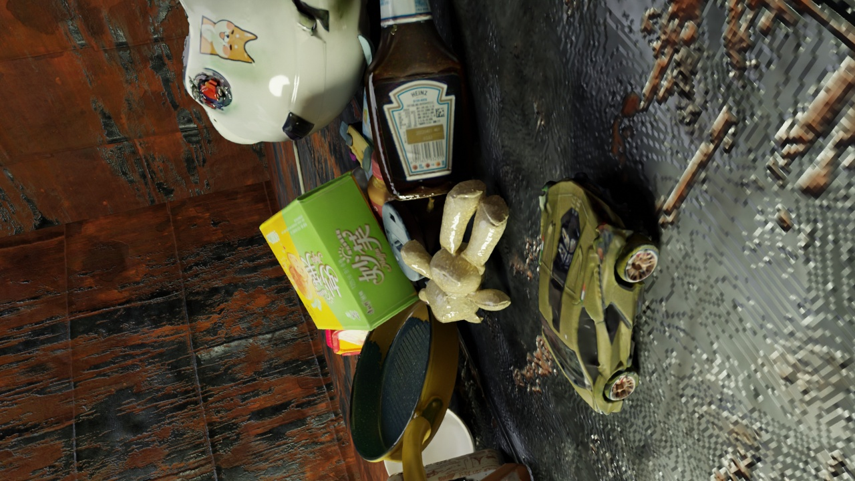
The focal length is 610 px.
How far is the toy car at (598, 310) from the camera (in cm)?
35.4
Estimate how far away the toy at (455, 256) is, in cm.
52.2
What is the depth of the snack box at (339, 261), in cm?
71.8
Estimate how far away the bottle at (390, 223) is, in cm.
67.7
